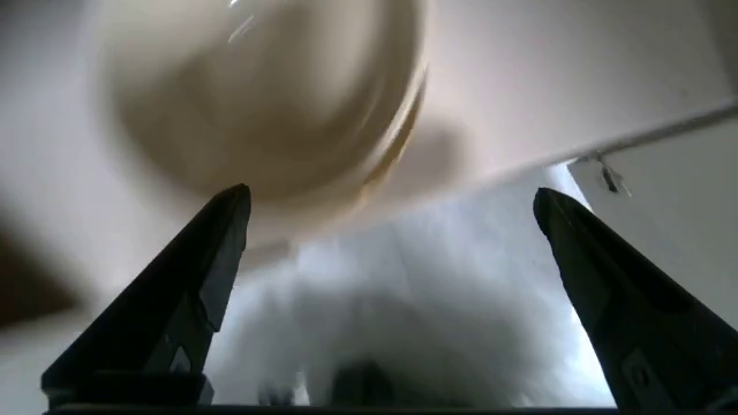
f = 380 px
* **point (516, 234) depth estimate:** 0.563 m.
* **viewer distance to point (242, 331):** 0.723 m.
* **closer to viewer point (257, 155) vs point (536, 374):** Point (257, 155).
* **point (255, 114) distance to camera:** 0.242 m.
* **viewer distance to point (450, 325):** 0.608 m.
